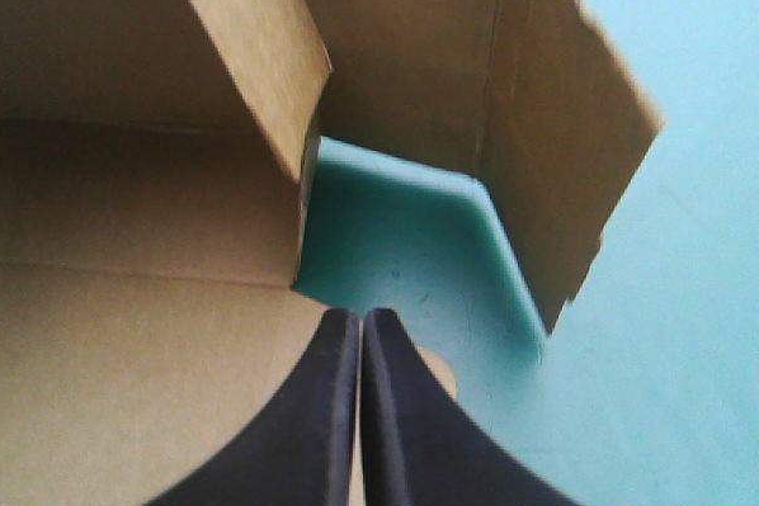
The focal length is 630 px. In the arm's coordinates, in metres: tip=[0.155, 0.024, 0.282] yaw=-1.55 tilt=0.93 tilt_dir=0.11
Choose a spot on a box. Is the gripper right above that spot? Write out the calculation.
Box: at (113, 244)
Spot straight below the gripper: (399, 494)
Error right in the image ≈ -0.169 m
Error up in the image ≈ 0.136 m
Image right, in the arm's axes = (cos(yaw), sin(yaw)) = (cos(-1.55), sin(-1.55)) = (0.021, -1.000)
Image up, in the arm's axes = (-sin(yaw), cos(yaw)) = (1.000, 0.021)
Move = error right × image right + error up × image up = -0.169 × (0.021, -1.000) + 0.136 × (1.000, 0.021) = (0.132, 0.172) m
Goal = tip + move = (0.155, 0.024) + (0.132, 0.172) = (0.287, 0.196) m
Length of the move = √(0.132² + 0.172²) = 0.217 m
Lined up (within 0.02 m)? 0.217 ≥ 0.02, so no
